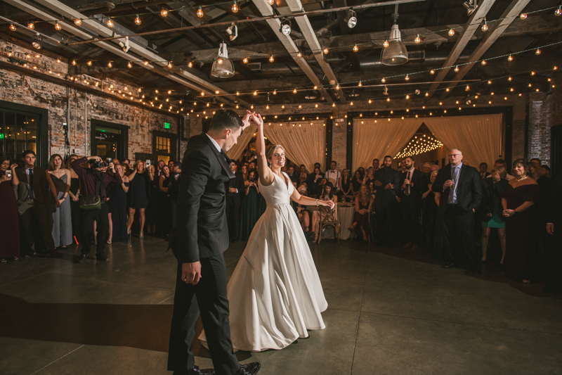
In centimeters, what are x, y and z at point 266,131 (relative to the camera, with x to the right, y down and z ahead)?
(-51, -195, 1169)

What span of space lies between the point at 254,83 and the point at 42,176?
19.0 feet

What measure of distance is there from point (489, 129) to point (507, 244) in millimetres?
6411

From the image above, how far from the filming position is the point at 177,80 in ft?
26.7

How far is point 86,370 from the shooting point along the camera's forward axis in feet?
7.13

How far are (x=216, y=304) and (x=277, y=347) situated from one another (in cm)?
85

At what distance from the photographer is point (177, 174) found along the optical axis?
707cm

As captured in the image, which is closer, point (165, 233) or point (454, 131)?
point (165, 233)

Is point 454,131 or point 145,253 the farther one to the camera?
point 454,131

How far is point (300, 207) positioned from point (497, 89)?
663 cm

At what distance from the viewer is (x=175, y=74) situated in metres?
7.91

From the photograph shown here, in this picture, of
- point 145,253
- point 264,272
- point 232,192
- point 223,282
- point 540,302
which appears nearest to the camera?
point 223,282

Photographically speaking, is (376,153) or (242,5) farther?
(376,153)

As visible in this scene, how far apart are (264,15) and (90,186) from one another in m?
3.52

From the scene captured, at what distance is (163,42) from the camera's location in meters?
7.40

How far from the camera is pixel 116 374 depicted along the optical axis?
213cm

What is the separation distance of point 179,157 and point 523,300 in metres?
11.0

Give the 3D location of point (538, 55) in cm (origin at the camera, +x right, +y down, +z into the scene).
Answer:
(534, -274, 689)

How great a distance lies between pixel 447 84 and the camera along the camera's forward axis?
327 inches

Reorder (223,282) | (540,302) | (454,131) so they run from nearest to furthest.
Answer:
(223,282), (540,302), (454,131)

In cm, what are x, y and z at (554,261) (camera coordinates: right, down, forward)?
(312, 84, 378)

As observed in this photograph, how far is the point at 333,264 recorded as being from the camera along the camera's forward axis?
503 centimetres

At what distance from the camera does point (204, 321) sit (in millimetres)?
1816
